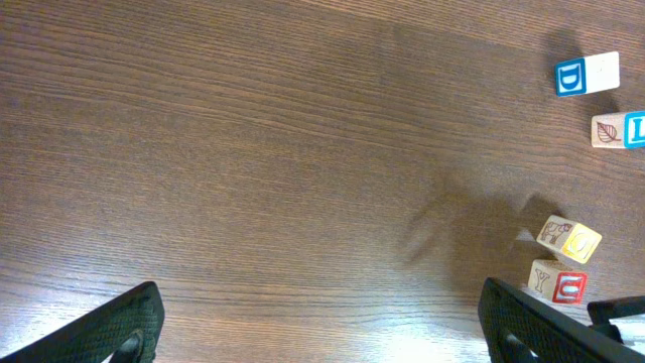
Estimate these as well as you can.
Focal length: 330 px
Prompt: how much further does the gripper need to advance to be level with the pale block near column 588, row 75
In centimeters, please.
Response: That'd be 21.1 centimeters.

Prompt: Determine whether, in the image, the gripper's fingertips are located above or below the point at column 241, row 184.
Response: In the image, the gripper's fingertips are below the point at column 241, row 184.

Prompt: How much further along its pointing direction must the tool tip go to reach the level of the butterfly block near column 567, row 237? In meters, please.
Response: That'd be 0.169 meters.

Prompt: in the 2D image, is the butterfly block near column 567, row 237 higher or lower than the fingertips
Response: The butterfly block near column 567, row 237 is higher in the 2D image.

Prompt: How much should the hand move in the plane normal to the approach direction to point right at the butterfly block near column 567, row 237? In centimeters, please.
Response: Go 22.0 centimeters to the right and 10.0 centimeters down.

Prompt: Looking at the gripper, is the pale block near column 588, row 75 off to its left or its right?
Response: Looks like right.

